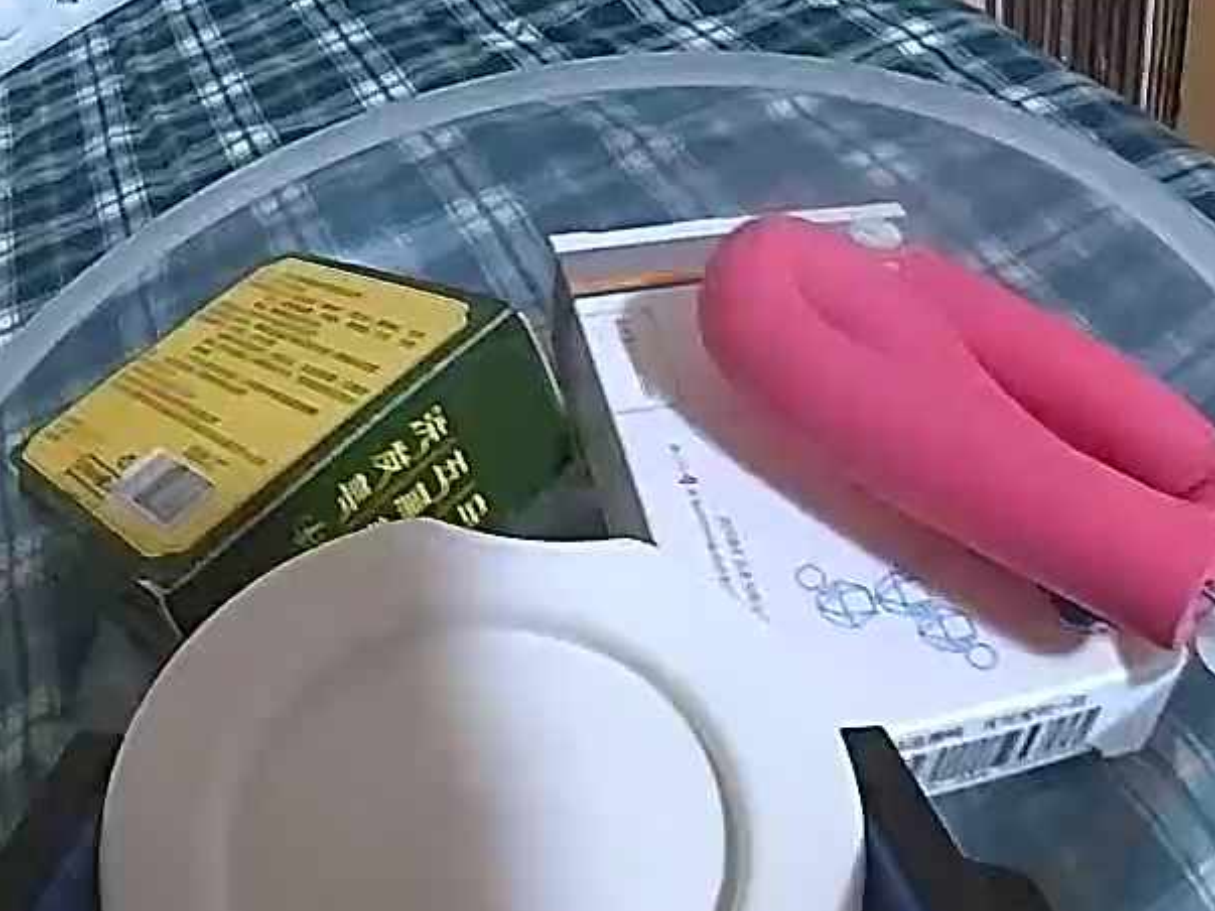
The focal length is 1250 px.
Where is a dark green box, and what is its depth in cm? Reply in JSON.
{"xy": [299, 440], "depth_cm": 16.7}
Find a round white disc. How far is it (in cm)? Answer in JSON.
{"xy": [458, 845], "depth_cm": 10.4}
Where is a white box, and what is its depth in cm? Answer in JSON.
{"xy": [883, 643], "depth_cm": 14.1}
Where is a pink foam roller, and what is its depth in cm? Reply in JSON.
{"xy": [964, 398], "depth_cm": 13.9}
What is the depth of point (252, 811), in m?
0.107
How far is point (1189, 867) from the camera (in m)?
0.134
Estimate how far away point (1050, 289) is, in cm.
20.4
